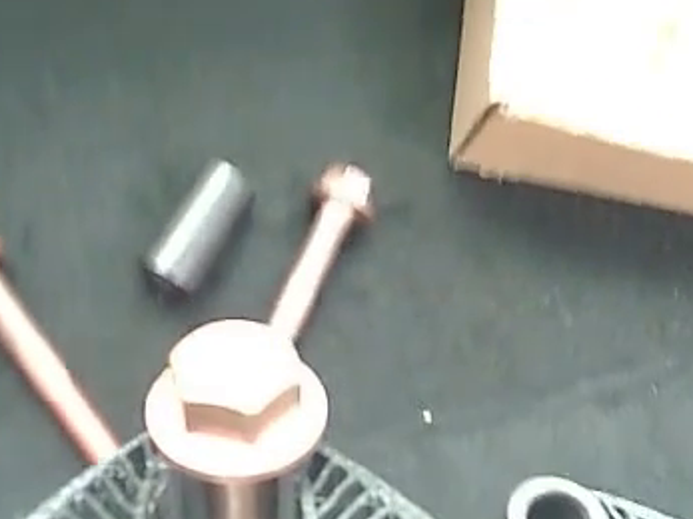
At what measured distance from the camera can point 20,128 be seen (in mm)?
234

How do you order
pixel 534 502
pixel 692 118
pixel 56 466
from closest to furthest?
pixel 534 502 → pixel 56 466 → pixel 692 118

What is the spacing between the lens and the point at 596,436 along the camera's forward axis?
252 millimetres

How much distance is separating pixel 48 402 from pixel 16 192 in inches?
2.19

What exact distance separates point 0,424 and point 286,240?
0.281 ft

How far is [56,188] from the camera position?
23.2 cm

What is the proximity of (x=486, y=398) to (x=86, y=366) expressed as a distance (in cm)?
10.6

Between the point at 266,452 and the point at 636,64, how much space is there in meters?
0.214

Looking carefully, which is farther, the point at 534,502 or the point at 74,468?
the point at 74,468

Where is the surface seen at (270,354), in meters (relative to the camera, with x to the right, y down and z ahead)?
(-0.009, 0.011, 0.108)

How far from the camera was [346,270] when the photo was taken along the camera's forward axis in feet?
0.806

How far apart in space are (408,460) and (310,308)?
0.047 m

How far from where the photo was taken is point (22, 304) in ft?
0.730

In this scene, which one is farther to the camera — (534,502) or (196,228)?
(196,228)

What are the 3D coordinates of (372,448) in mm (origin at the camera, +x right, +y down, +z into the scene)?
(7, 49, 234)

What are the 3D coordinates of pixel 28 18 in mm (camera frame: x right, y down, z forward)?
(-85, -64, 242)

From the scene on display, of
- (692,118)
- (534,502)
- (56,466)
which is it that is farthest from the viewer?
(692,118)

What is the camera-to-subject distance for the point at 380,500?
0.106 m

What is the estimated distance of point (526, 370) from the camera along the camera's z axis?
0.827 feet

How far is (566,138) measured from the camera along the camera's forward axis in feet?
0.757

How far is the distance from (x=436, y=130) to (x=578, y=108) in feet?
0.143

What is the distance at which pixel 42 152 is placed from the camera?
0.234m
